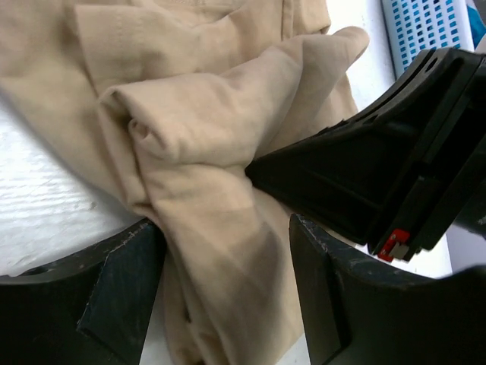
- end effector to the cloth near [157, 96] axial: 2 cm
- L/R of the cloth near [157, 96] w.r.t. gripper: left
